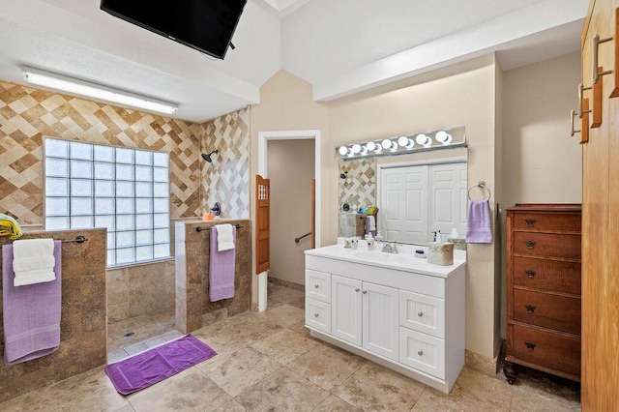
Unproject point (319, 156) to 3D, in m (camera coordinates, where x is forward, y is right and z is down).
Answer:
(3.32, 0.12, -0.59)

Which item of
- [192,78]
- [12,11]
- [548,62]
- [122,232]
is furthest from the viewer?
[122,232]

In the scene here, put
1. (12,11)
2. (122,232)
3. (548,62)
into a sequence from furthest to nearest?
(122,232) > (548,62) > (12,11)

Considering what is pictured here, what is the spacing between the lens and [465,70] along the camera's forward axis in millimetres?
2359

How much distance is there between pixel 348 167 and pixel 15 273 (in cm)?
287

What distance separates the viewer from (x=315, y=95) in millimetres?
3258

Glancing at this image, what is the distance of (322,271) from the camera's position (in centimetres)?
270

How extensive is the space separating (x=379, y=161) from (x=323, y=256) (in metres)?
1.13

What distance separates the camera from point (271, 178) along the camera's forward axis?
4625 mm

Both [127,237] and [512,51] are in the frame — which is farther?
[127,237]

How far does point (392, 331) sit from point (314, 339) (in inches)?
36.4

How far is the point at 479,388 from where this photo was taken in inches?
82.4

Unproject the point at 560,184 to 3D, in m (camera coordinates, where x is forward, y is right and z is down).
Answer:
(2.30, 2.05, -0.18)

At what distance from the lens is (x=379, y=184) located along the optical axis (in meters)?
2.92

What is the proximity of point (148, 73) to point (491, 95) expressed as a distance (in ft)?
9.88

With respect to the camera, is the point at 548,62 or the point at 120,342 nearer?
the point at 548,62

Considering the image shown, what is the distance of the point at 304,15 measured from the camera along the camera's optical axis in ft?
8.92

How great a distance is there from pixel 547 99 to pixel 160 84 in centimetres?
357

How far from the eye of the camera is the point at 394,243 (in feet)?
9.28

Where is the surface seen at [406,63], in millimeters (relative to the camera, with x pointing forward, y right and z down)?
(2574, 890, -1306)

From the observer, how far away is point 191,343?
2.76 m

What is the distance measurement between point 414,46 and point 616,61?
219 centimetres
